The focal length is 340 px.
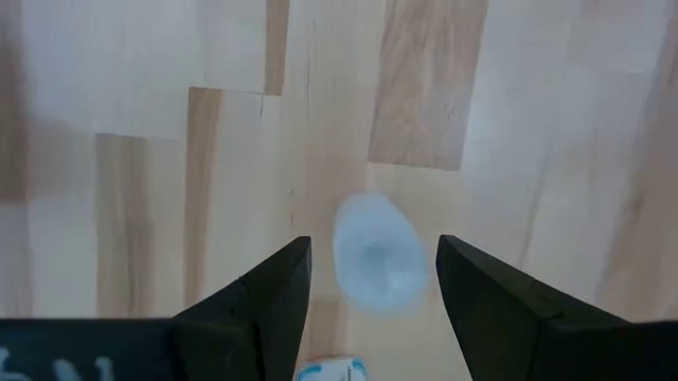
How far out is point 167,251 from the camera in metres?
0.172

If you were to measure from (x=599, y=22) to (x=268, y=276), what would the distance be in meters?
0.189

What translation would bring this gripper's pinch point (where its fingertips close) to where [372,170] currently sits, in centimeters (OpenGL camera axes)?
(0.5, 2.9, -6.0)

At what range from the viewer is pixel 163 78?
0.514 feet

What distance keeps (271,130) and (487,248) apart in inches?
4.93

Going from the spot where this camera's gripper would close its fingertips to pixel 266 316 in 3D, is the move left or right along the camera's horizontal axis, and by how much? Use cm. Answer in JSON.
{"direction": "left", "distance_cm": 2.4}

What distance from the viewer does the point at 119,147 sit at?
0.530 feet

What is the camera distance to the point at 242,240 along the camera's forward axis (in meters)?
0.173

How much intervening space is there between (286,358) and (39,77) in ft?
0.561

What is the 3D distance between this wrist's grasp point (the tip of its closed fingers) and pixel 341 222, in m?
0.062

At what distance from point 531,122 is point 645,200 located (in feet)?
0.252

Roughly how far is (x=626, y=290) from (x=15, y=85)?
32.3cm

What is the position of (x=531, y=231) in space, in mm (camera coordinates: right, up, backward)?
(100, -20, -178)

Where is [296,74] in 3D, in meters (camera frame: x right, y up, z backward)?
(-0.020, 0.055, -0.159)

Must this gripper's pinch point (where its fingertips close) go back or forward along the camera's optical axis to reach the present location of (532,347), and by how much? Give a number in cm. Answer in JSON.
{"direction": "back", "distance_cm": 4.9}

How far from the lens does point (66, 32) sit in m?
0.151

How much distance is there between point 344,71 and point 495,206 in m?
0.101

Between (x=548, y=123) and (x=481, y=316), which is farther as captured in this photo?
(x=548, y=123)

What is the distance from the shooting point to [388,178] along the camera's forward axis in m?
0.170

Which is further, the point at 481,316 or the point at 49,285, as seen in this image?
the point at 49,285

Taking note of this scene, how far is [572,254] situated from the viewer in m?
0.181

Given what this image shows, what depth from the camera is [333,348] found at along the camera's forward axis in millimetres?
187

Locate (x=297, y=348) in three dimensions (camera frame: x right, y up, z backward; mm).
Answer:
(-11, -40, -87)

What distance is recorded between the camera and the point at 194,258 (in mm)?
174
